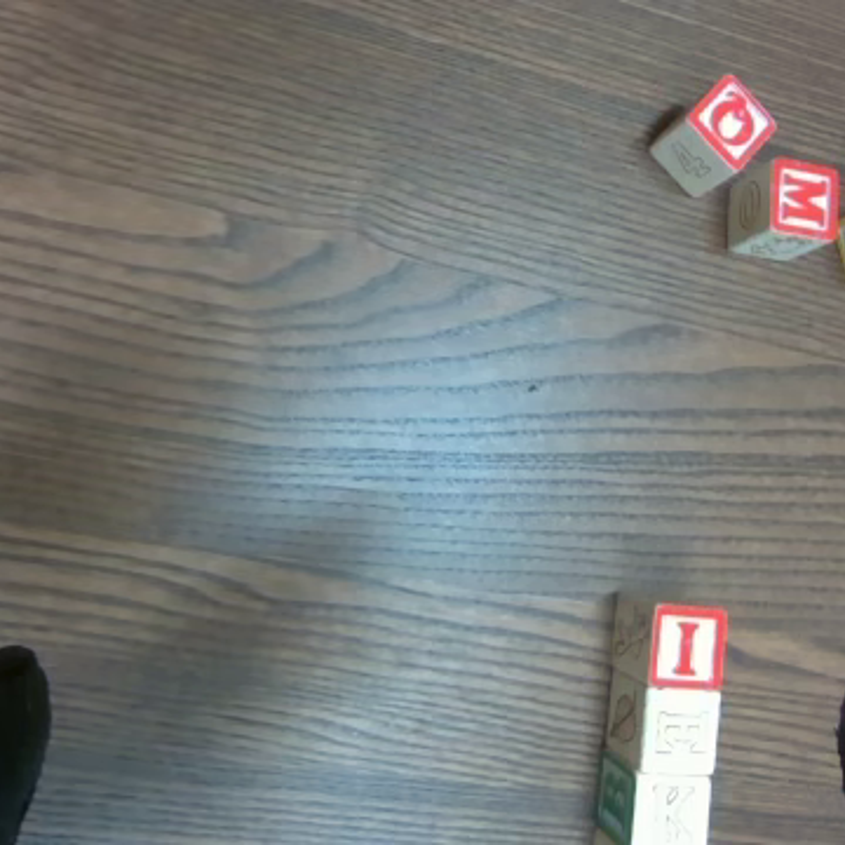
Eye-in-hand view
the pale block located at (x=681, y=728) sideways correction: right: 9 cm
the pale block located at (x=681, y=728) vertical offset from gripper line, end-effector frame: down: 15 cm
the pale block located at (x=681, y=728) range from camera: 28 cm
